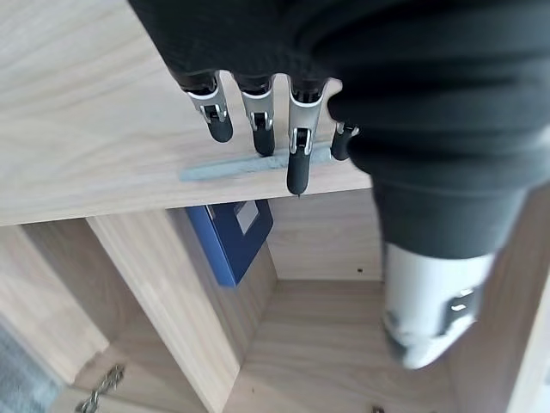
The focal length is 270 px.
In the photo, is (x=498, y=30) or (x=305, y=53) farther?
(x=305, y=53)

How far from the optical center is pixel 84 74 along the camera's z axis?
8.56 inches

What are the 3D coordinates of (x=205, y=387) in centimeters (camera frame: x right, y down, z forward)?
(-13.0, 28.2, 45.7)

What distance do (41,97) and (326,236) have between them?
1.776 feet

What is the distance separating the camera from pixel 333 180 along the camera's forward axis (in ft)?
0.597

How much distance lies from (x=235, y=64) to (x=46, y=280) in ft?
2.333

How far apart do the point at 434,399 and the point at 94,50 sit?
582 mm

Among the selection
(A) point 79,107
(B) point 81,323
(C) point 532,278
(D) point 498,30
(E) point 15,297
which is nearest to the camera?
(D) point 498,30

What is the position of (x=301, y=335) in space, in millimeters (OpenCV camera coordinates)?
(39, 238, 561)

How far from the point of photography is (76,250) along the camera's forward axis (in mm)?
618

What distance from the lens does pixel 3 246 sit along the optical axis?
19.84 inches

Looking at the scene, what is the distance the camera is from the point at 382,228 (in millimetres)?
75

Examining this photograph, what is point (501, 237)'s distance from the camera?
62 millimetres

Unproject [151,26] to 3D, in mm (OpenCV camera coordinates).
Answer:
(-34, -51, 70)

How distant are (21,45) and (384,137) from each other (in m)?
0.312

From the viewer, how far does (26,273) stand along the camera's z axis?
53.6cm

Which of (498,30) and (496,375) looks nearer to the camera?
(498,30)

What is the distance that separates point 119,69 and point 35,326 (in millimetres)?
610

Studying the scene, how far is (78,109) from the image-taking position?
0.234m

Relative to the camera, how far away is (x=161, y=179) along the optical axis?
0.240 m

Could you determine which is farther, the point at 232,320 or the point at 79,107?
the point at 232,320

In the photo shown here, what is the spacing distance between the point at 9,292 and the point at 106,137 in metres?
0.506

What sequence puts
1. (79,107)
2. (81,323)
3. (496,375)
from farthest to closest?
(81,323), (496,375), (79,107)
